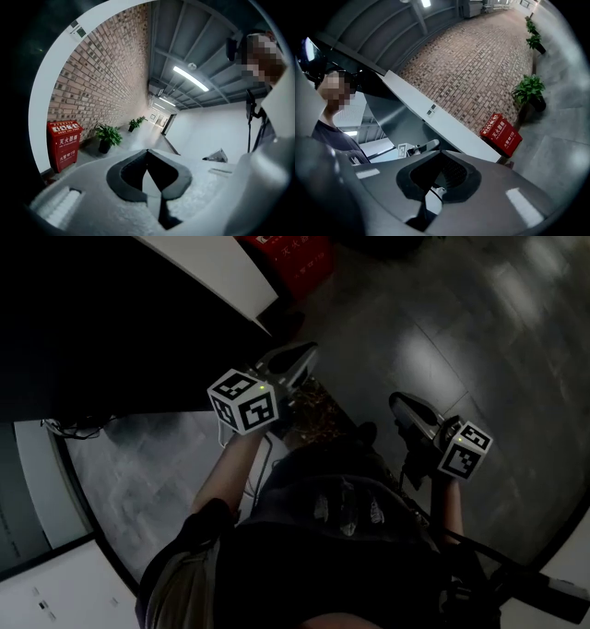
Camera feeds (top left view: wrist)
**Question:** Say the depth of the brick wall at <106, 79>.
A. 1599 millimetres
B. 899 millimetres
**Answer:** B

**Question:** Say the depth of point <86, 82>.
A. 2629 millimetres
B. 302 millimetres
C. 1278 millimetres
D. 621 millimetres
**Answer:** D

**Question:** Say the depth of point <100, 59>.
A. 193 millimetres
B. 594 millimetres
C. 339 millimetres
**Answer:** B

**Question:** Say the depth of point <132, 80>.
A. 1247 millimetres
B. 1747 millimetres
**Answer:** B

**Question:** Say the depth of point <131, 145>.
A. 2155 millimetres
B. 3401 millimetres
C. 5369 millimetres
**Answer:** A

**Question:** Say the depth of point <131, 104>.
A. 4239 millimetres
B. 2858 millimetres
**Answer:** B

